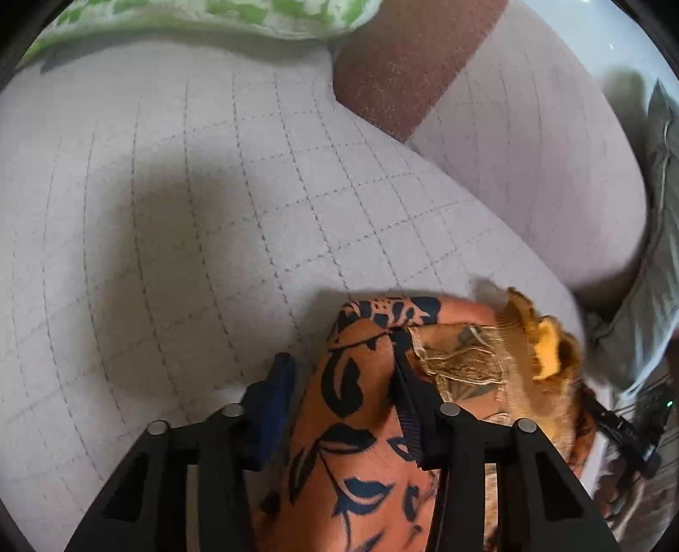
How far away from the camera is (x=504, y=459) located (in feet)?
0.170

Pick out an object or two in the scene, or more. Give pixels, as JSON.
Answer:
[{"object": "green-and-white patterned pillow", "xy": [234, 12]}, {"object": "gold fringed neckline", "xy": [523, 356]}]

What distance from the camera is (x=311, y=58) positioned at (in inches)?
7.49

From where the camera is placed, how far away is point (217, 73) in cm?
17.9

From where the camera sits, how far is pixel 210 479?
4.2 centimetres
